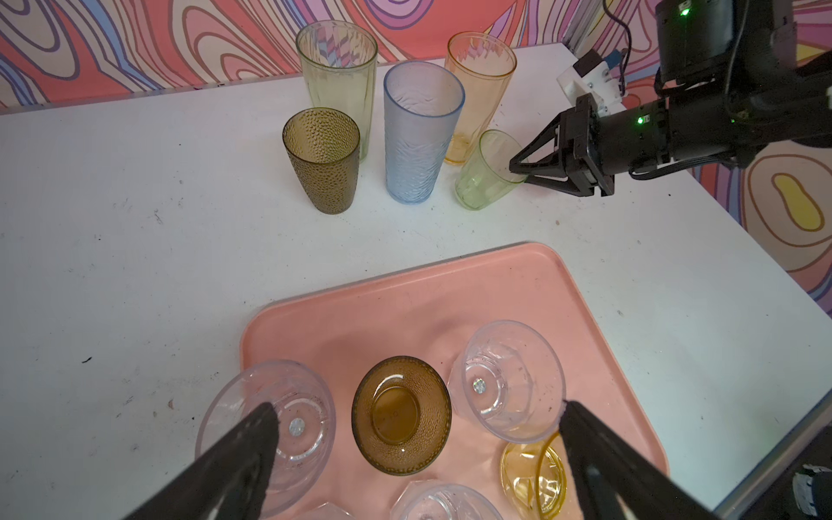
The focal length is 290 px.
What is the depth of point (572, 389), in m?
0.32
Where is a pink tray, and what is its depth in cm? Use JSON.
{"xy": [417, 313], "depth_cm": 33.0}
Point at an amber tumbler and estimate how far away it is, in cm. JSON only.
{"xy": [322, 136], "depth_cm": 34.4}
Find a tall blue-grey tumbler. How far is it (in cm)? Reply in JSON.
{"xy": [423, 91], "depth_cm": 33.3}
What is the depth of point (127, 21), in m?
0.38
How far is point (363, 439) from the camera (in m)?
0.21
